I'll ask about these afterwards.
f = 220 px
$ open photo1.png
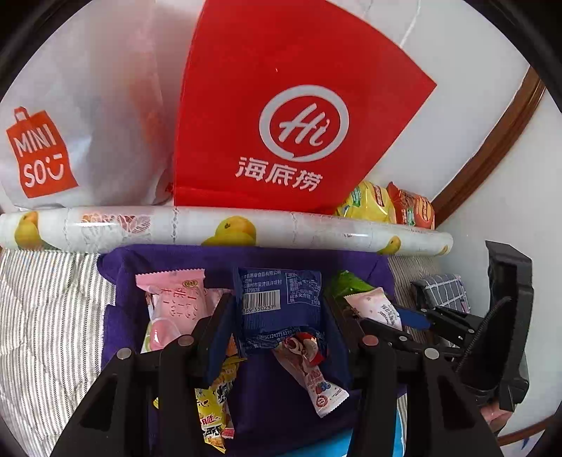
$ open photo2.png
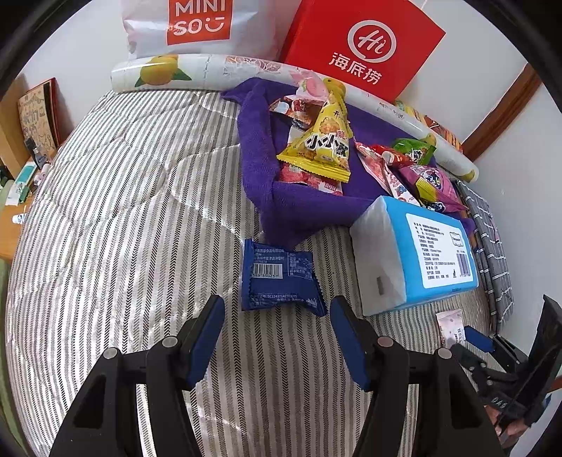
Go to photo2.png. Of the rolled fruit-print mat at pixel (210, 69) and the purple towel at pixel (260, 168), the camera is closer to the purple towel.
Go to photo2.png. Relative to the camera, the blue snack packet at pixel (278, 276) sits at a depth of 149 millimeters.
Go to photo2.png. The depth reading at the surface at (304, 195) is 157 millimeters.
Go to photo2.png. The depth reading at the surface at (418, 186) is 238 millimeters.
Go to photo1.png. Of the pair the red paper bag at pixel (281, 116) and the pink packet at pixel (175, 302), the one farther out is the red paper bag.
